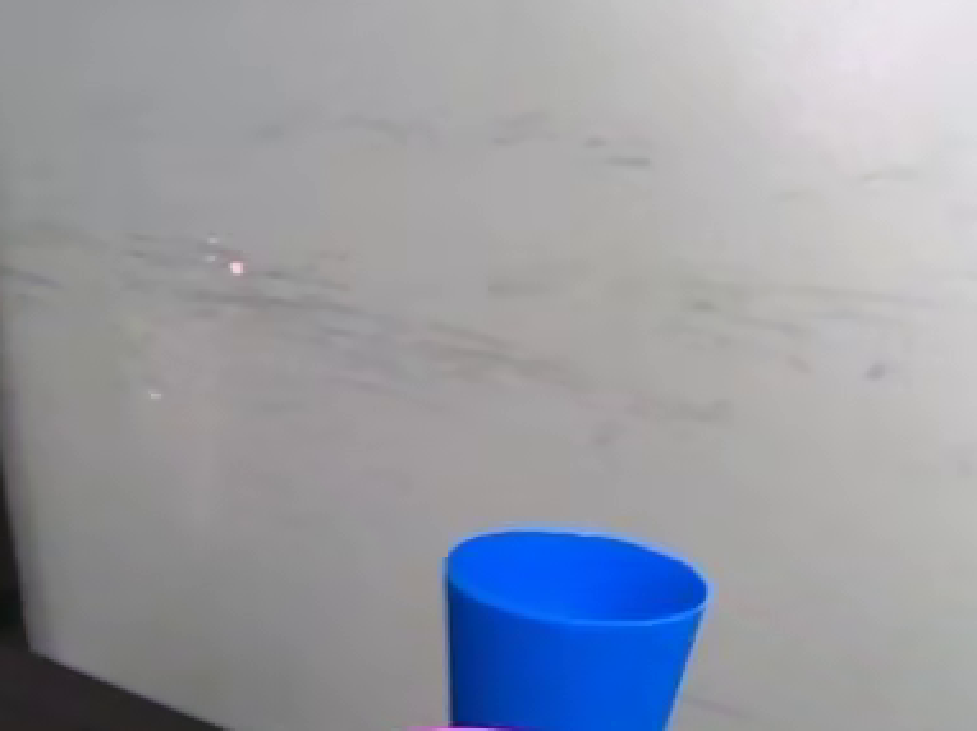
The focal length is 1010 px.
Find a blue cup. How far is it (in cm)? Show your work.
Pixel: (569, 624)
Edge pixels: (449, 606), (680, 671)
Span in the image = sqrt((680 - 449)^2 + (671 - 606)^2) = 240 px
True span: about 5.4 cm
Distance from the camera = focal length * true span / span in the image = 1010 * 5.4 / 240 = 22.7 cm
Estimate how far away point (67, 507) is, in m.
0.925
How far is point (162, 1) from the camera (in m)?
0.729
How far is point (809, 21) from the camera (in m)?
0.522
